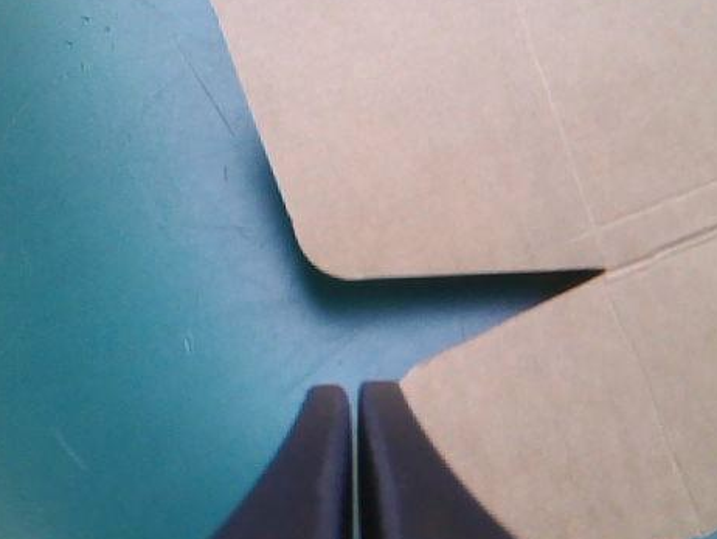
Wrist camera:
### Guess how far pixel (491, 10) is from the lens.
25 cm

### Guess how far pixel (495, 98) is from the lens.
25 cm

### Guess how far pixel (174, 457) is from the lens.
27 cm

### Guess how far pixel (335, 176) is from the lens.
25 cm

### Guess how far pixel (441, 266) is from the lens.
25 cm

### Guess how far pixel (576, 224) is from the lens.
25 cm

